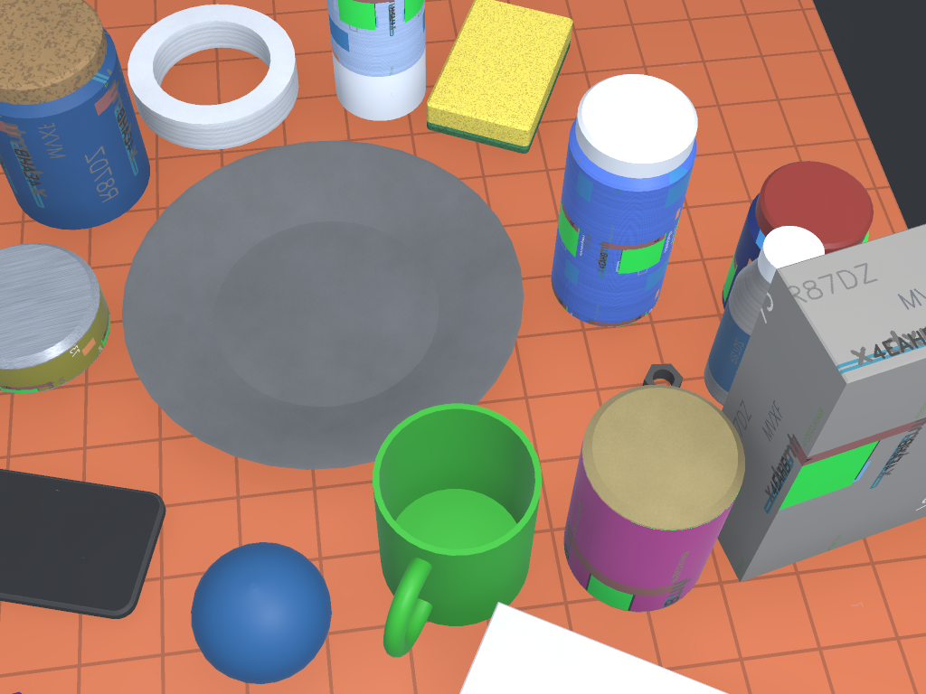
From where the picture was taken, the point at [127, 614] is about 629 millimetres away.
The ball located at [260, 613] lies at roughly 567 millimetres from the camera.
Relative to the camera, the mug located at [453, 504] sits at a depth of 664 millimetres.
The difference in camera distance, the sponge located at [499, 75] minus the point at [432, 411], is 210 millimetres.
By my estimate, the point at [803, 536] is 619 millimetres from the camera.
As for the point at [599, 482] and the point at [873, 379], the farther away is the point at [599, 482].
